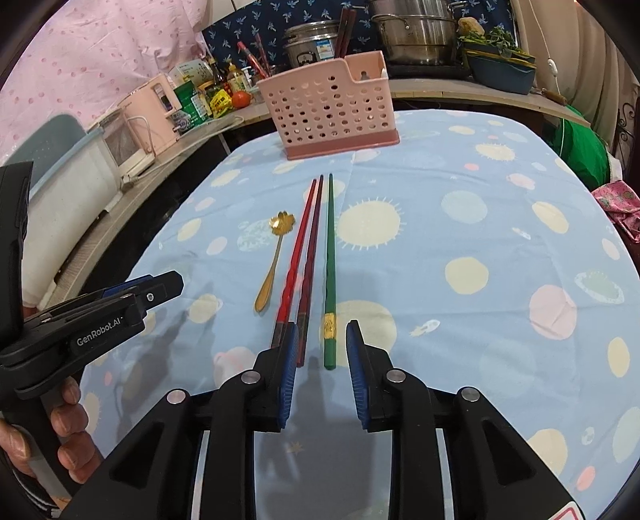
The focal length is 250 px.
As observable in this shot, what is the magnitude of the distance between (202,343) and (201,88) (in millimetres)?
1165

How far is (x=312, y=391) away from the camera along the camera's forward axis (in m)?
0.14

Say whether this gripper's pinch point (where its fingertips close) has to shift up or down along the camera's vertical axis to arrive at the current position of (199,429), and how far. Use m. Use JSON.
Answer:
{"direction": "down", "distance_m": 0.018}

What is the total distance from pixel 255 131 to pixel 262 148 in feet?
0.90

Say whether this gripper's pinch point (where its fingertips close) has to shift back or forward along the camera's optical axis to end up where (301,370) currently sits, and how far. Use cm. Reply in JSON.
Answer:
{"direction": "forward", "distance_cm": 2.6}

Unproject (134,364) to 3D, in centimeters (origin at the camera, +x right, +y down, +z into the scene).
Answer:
(-19.9, 10.2, 19.3)

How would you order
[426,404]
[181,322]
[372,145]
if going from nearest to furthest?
1. [426,404]
2. [181,322]
3. [372,145]

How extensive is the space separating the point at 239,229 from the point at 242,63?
47.18 inches

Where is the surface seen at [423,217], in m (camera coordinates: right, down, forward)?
(0.093, -0.047, 0.211)

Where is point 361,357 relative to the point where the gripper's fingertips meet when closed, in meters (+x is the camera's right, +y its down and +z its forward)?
(0.014, -0.003, -0.040)

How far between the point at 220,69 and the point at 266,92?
0.90 meters

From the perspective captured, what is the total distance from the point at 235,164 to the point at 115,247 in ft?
1.39

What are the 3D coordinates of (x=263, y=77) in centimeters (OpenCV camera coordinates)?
(-9.1, -29.9, 29.5)

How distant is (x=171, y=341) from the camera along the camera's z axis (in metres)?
0.20

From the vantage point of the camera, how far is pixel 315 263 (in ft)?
0.70

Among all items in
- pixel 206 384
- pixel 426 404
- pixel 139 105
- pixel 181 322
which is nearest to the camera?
pixel 426 404

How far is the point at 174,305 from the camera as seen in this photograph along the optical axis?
23.1cm

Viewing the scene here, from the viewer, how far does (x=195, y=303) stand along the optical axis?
225mm

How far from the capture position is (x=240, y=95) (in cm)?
72.8

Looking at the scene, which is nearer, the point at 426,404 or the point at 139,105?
the point at 426,404

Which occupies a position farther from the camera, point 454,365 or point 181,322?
point 181,322

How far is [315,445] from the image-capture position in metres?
0.12

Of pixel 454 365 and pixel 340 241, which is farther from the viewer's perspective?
pixel 340 241

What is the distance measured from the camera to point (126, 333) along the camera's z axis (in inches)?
3.35

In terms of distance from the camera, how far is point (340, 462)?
11.0cm

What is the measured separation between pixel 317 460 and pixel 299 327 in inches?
3.67

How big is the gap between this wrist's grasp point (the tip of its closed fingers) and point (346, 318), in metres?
0.05
